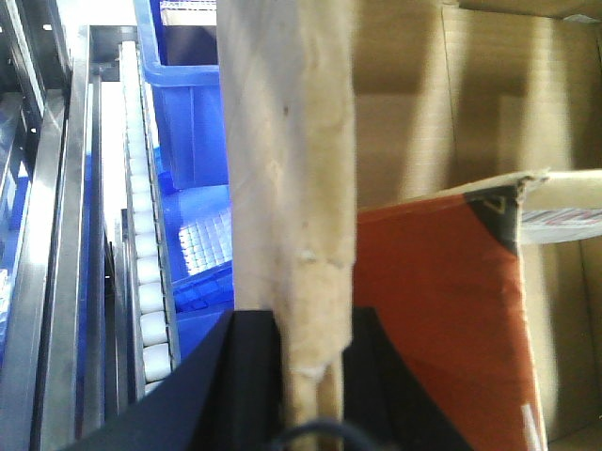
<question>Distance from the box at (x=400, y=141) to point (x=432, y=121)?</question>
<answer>2.8 cm.</answer>
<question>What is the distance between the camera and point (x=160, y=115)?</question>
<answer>53.5 cm.</answer>
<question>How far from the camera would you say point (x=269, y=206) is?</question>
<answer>11.2 cm.</answer>
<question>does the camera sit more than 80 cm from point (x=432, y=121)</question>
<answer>No.</answer>
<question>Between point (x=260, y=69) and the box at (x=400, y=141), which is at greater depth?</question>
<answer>The box at (x=400, y=141).</answer>
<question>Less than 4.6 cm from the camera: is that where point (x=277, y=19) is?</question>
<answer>No.</answer>
